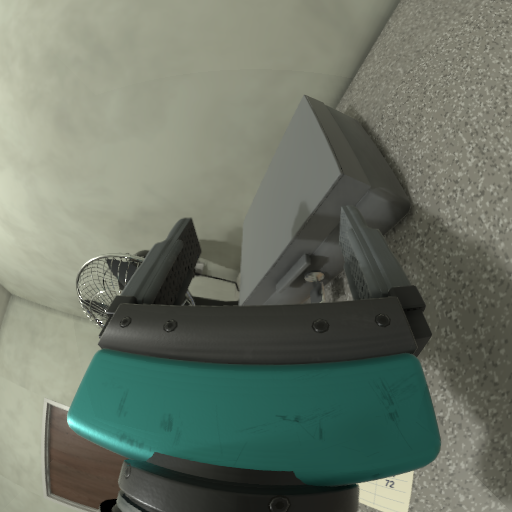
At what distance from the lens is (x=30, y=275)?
0.869m

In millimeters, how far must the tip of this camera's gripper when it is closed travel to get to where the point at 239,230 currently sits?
444

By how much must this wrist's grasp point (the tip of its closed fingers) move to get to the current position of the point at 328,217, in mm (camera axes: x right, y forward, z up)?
(50, 26, 13)

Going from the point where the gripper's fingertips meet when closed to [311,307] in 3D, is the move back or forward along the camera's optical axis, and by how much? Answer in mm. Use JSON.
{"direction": "back", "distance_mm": 87}

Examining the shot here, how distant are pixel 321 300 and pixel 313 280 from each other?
0.098 feet

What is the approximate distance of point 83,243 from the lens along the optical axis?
0.637m

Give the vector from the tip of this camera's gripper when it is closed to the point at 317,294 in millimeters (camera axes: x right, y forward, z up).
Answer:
(57, 86, -57)

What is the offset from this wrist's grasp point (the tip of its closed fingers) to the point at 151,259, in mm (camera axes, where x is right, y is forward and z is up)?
(-61, -37, -19)

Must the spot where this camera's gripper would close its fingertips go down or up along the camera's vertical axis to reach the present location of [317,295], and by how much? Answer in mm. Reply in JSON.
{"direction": "down", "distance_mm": 58}

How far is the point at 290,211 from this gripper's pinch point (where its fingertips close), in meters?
0.073

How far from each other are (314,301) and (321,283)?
0.021 meters

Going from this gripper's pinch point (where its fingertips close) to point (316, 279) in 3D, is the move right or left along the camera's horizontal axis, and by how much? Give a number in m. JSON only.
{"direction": "right", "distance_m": 0.058}

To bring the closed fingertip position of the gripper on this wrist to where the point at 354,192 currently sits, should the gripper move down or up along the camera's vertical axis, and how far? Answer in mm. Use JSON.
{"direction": "up", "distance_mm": 28}

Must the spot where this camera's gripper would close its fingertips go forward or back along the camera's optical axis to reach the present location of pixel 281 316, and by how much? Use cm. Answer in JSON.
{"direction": "back", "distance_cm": 8.8}

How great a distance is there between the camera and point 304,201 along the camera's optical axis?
0.190 meters

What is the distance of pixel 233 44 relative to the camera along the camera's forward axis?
0.240 meters

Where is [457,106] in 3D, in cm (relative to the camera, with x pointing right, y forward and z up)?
(16.2, 11.4, 12.0)

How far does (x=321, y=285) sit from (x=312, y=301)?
0.022 metres

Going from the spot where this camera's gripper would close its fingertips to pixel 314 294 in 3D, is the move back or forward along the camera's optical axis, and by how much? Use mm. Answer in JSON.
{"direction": "forward", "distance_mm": 91}

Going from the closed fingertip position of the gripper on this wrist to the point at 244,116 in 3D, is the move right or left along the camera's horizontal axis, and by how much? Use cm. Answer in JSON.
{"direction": "left", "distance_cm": 2.6}
